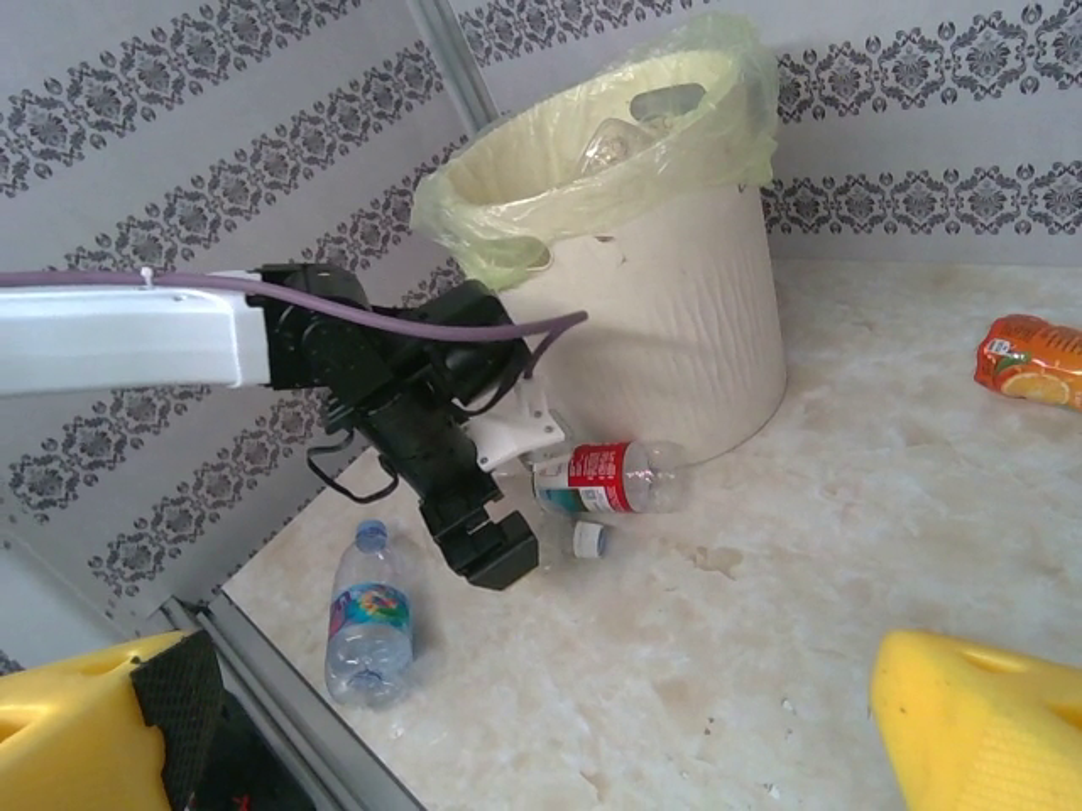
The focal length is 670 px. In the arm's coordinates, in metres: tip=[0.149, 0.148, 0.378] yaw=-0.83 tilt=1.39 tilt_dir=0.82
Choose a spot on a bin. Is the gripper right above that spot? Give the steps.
Bin: pixel (651, 244)
Going straight down, the gripper lands: below the picture
Error right in the picture ≈ 0.031 m
Error up in the picture ≈ 0.396 m
Picture right, in the arm's axes = (cos(yaw), sin(yaw)) = (cos(-0.83), sin(-0.83)) = (0.675, -0.738)
Picture up, in the arm's axes = (-sin(yaw), cos(yaw)) = (0.738, 0.675)
Move = error right × picture right + error up × picture up = 0.031 × (0.675, -0.738) + 0.396 × (0.738, 0.675) = (0.313, 0.244) m
Target = tip + move = (0.149, 0.148) + (0.313, 0.244) = (0.462, 0.392) m
Length of the move = √(0.313² + 0.244²) = 0.397 m
Lined up (within 0.02 m)? 0.397 ≥ 0.02, so no
